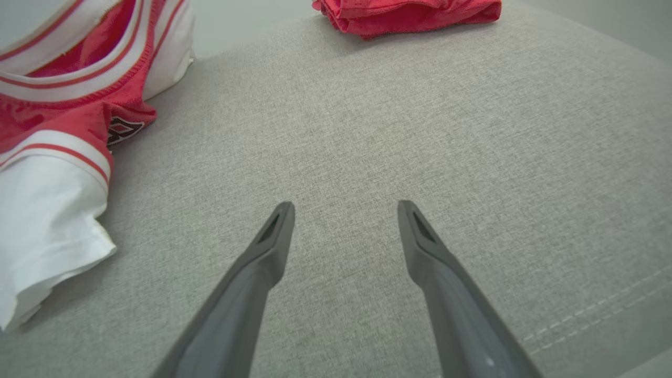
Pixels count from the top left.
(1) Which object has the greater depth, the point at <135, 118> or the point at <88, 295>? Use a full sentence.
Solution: Out of the point at <135, 118> and the point at <88, 295>, the one further from the camera is the point at <135, 118>.
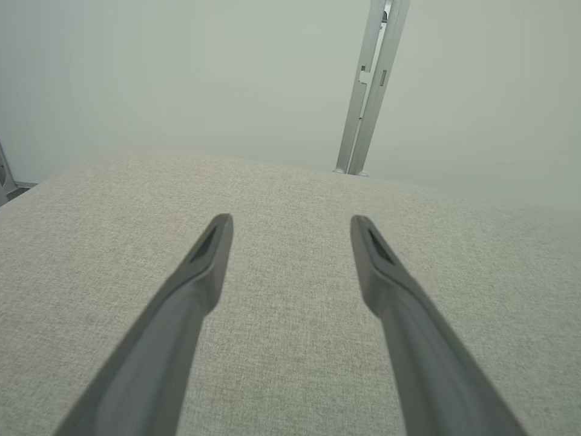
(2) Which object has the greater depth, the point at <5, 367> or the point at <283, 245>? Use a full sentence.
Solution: Out of the point at <5, 367> and the point at <283, 245>, the one further from the camera is the point at <283, 245>.
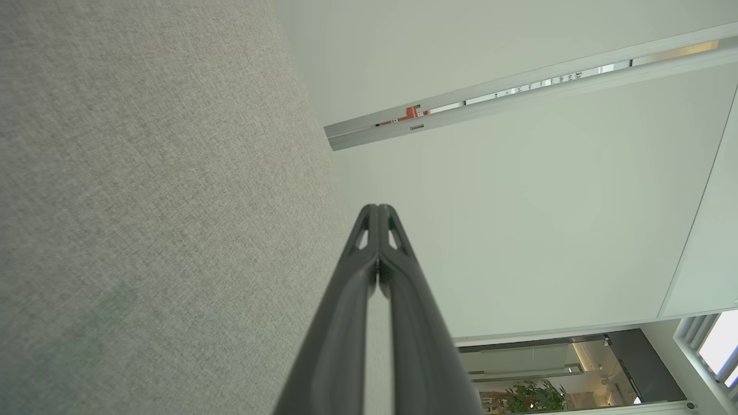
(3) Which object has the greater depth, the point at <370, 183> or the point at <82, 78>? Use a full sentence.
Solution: Out of the point at <370, 183> and the point at <82, 78>, the one further from the camera is the point at <370, 183>.
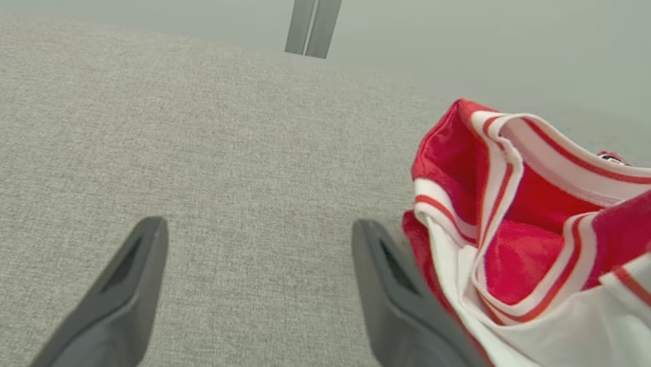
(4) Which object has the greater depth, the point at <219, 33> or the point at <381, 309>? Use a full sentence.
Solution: Out of the point at <219, 33> and the point at <381, 309>, the one further from the camera is the point at <219, 33>.
